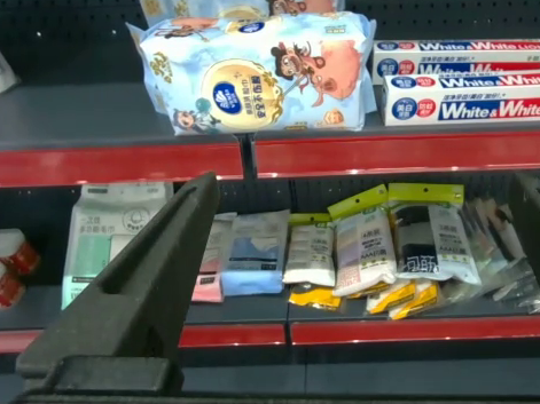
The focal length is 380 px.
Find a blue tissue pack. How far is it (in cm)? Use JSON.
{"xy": [252, 271], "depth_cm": 74.4}
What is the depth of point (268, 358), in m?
1.025
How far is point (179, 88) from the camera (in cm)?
37.0
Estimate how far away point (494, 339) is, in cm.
70.3
